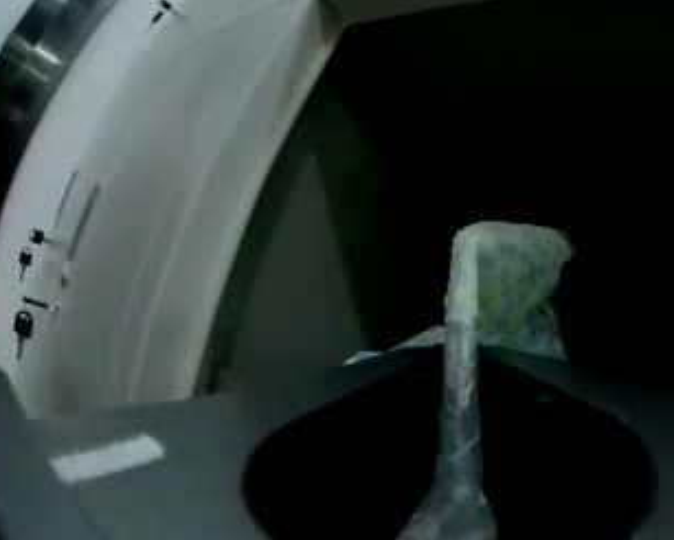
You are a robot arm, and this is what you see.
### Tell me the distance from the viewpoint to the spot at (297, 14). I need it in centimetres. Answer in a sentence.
The estimated depth of the spot at (297, 14) from the camera is 15.1 cm.

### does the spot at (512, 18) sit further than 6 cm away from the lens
yes

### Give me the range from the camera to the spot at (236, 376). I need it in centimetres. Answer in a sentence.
The camera is separated from the spot at (236, 376) by 19.3 cm.

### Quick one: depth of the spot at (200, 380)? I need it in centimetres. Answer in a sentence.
The estimated depth of the spot at (200, 380) from the camera is 17.2 cm.

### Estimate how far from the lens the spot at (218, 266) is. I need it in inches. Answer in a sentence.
Measured from the camera, the spot at (218, 266) is 6.4 in away.

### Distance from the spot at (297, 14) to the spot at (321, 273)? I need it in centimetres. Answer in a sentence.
distance from the spot at (321, 273) to the spot at (297, 14) is roughly 15.2 cm

